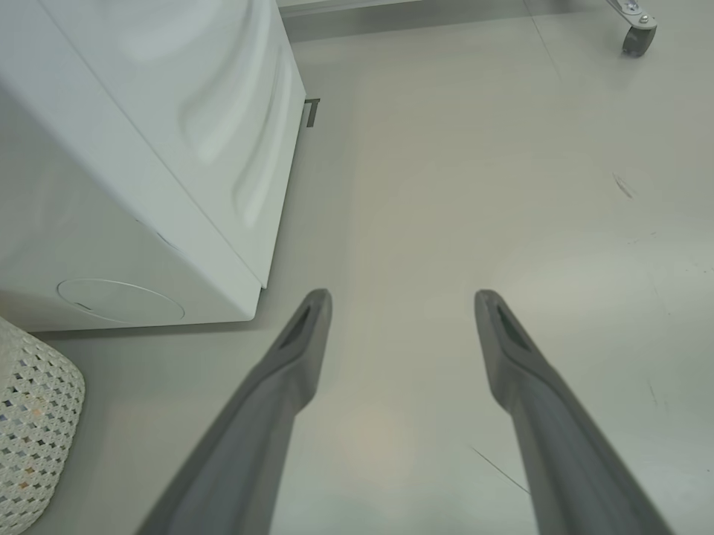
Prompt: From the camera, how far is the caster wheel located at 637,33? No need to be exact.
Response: Looks like 63 cm.

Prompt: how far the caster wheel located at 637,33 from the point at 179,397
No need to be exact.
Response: It's about 93 cm.

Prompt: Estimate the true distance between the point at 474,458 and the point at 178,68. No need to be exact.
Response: Just about 44 cm.

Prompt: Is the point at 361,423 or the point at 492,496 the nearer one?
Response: The point at 492,496 sits closer.

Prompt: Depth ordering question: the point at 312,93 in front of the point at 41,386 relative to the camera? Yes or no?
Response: No

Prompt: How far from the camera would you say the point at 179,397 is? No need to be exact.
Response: Roughly 42 cm.

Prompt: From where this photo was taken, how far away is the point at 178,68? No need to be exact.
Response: Roughly 33 cm.

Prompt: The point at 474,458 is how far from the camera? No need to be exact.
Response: Looks like 33 cm.

